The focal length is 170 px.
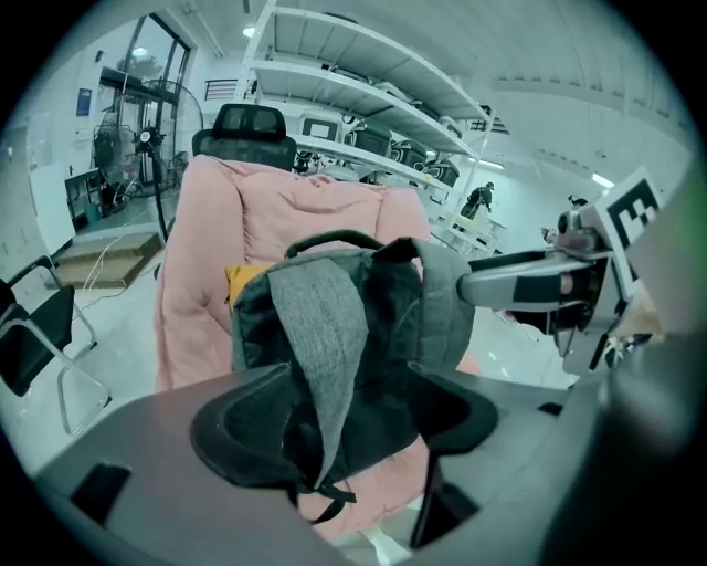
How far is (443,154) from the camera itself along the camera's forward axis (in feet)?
4.884

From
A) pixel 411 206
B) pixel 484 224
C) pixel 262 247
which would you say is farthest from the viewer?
pixel 484 224

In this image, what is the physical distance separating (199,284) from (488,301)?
40.9cm

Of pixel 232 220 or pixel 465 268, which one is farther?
pixel 232 220

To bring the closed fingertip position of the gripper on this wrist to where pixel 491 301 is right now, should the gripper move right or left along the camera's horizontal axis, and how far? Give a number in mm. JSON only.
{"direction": "right", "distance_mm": 123}

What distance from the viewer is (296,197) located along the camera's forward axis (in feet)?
1.146

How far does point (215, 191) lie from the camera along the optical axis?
0.261m

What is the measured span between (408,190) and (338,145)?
712 millimetres

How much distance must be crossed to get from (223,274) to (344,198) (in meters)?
0.329

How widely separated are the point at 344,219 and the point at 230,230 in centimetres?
26.8

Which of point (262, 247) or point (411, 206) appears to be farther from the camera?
point (411, 206)

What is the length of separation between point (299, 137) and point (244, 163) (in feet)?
2.363

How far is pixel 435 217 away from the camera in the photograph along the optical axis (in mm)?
1649

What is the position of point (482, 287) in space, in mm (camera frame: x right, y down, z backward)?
(123, 5, -136)

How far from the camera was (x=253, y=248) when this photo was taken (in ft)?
1.139

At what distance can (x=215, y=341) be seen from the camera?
0.242 metres

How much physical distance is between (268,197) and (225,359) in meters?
0.343

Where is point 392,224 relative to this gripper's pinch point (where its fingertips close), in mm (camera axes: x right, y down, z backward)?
(109, -225, -365)

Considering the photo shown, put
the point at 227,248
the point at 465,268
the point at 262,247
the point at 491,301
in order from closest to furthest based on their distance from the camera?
the point at 491,301 → the point at 465,268 → the point at 227,248 → the point at 262,247

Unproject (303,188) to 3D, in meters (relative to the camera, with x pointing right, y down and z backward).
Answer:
(-0.119, -0.225, -0.359)

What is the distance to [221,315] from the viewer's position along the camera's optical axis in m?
0.271

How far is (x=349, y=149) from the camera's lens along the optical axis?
0.893 metres

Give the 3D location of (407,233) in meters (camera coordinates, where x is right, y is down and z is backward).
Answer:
(0.158, -0.143, -0.466)

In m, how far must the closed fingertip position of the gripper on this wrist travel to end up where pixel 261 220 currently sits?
0.365

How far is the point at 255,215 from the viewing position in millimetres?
329

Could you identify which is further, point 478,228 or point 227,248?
point 478,228
